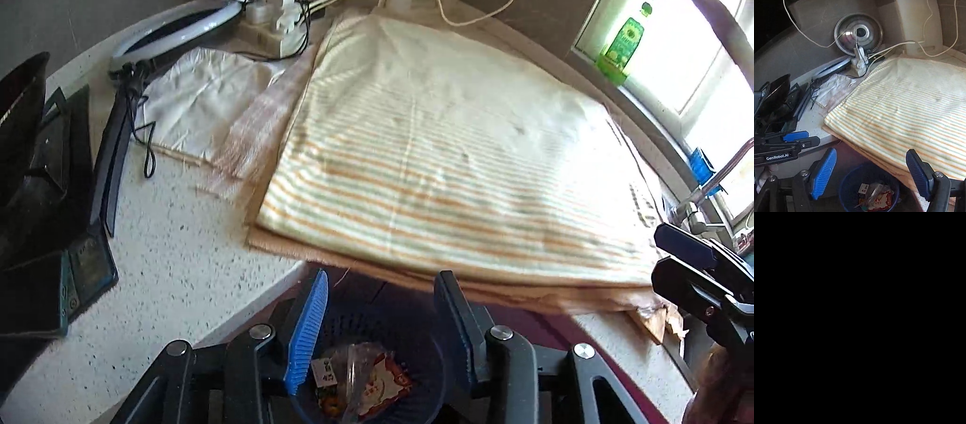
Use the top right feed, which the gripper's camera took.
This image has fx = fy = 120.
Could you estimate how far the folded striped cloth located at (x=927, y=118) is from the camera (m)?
0.228
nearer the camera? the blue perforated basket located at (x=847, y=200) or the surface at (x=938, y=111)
surface at (x=938, y=111)
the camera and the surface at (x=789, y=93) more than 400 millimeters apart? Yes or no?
yes
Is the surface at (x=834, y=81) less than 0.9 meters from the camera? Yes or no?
yes
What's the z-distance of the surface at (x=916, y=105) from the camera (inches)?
10.7
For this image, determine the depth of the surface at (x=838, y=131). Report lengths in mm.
300
